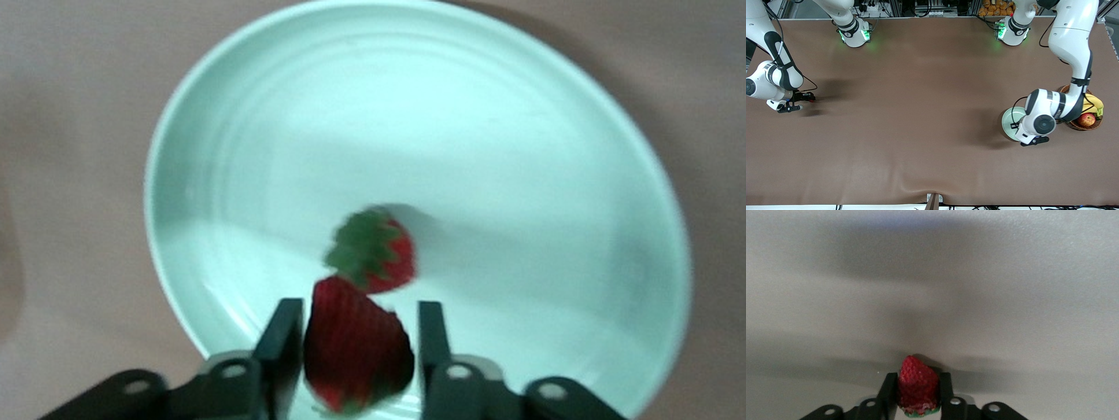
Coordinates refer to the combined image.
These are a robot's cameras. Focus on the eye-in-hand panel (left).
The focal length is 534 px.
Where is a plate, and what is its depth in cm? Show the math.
Pixel: (498, 129)
Edges: (149, 153), (683, 230)
Apparent span = sqrt((683 - 149)^2 + (230 - 153)^2) = 540 px
Real span ≈ 18.5 cm
Depth = focal length * real span / apparent span = 534 * 18.5 / 540 = 18.3 cm
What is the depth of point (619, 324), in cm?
18.5
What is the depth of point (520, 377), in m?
0.21
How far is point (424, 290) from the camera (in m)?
0.21
